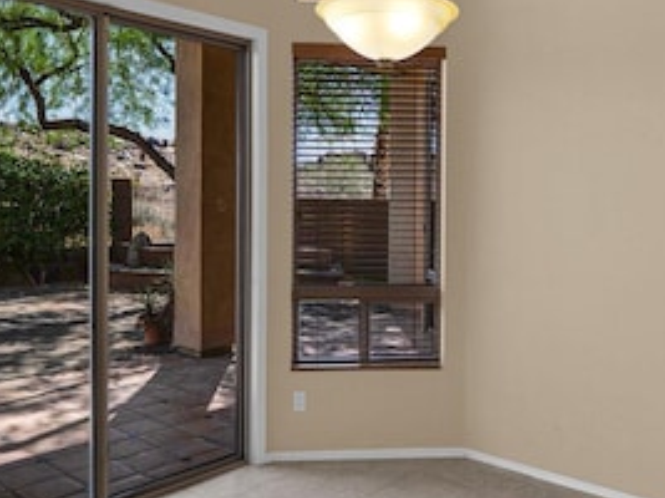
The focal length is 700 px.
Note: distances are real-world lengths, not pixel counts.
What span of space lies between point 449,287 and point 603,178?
3.68 feet

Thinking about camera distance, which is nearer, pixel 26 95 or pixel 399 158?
pixel 26 95

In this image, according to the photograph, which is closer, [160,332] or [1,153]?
[1,153]

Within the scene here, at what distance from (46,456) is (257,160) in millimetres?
1915

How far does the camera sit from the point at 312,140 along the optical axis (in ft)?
13.4

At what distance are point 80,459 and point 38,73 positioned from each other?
2020mm

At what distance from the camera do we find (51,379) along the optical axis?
345 centimetres

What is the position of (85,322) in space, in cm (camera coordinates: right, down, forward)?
(-116, 34, 344)

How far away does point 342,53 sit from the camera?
401 centimetres

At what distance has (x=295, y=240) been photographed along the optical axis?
4.13 metres

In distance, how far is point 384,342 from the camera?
421 cm

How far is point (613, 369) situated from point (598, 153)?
112 centimetres

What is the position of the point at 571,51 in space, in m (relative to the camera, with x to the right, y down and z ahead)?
(1.29, -1.07, 3.59)

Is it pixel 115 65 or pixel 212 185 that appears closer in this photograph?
pixel 115 65

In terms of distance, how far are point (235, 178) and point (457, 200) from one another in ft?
4.31

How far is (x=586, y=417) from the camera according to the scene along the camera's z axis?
3.67m

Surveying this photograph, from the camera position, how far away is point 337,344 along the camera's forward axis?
4.22 m

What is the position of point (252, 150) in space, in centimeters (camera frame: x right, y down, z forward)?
(-45, -57, 402)

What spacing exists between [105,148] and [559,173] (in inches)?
92.0

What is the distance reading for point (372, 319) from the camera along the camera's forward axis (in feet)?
13.8

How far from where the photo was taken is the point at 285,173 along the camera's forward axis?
4058 millimetres
